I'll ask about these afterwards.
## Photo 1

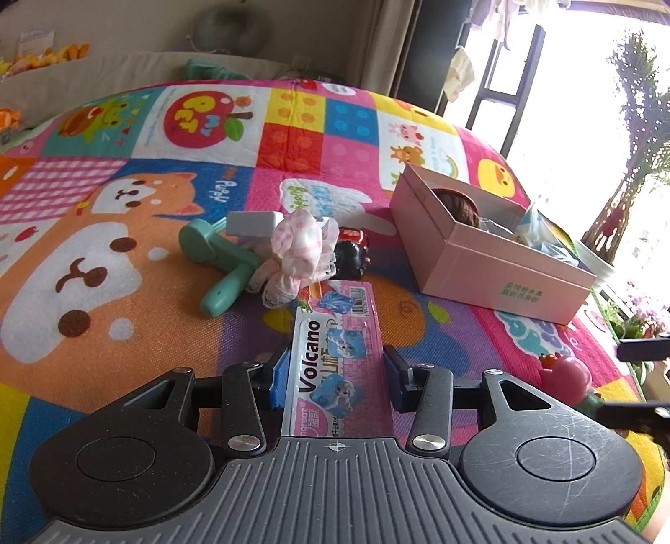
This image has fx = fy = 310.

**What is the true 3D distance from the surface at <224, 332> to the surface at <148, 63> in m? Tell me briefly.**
Close to 1.218 m.

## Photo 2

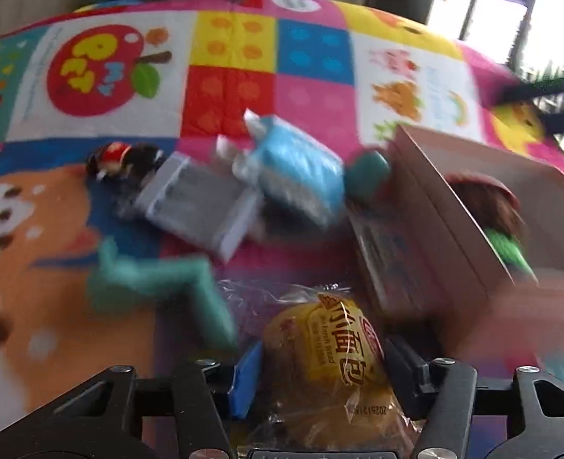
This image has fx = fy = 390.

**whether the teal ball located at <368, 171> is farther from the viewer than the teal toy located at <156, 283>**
yes

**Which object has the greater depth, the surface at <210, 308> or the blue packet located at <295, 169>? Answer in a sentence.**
That would be the blue packet located at <295, 169>.

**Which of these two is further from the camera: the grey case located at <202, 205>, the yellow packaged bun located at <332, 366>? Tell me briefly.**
The grey case, I'd say.

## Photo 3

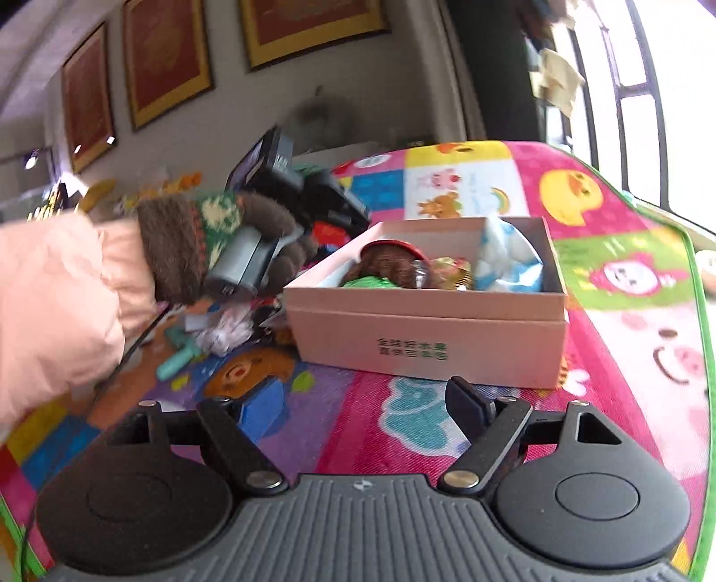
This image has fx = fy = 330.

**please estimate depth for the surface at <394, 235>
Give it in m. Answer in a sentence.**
The camera is 0.391 m from the surface at <394, 235>.

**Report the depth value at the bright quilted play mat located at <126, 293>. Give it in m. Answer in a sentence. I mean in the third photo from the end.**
Its depth is about 0.165 m.

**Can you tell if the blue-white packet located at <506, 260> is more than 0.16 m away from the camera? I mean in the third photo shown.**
yes

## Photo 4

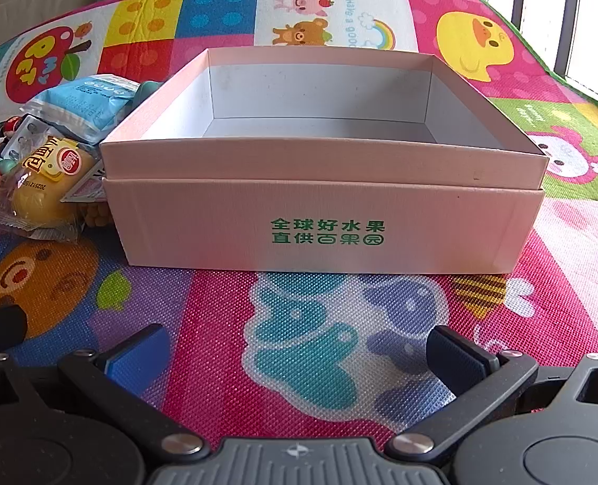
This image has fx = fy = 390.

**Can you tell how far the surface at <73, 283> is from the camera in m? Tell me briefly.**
0.176 m.

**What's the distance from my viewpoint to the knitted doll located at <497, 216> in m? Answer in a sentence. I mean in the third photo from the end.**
It's 0.229 m away.

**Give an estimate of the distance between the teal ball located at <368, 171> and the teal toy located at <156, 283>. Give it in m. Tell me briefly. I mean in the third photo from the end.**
Straight line: 0.162 m.

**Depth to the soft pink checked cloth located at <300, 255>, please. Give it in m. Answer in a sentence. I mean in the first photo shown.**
It's 0.159 m away.

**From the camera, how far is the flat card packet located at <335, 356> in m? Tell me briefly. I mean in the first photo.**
About 0.133 m.

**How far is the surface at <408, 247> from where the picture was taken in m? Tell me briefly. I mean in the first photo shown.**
Somewhere near 0.313 m.

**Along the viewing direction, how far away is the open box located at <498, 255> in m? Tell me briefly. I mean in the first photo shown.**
0.234 m.

